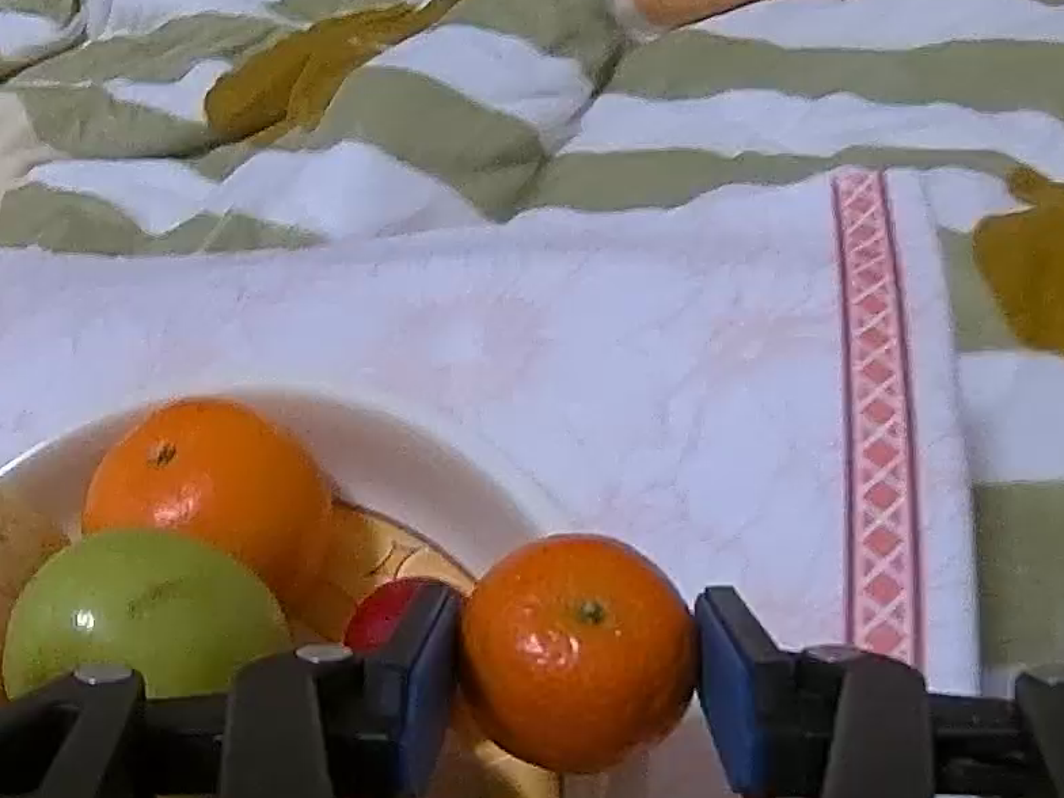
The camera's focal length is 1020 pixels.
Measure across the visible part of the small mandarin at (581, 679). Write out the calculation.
Actual span ~ 3.4 cm
Edge pixels: (574, 535), (586, 775)
Apparent span = sqrt((586 - 574)**2 + (775 - 535)**2) = 240 px
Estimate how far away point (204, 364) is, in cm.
29.9
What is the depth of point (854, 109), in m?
0.637
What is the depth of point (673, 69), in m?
0.700
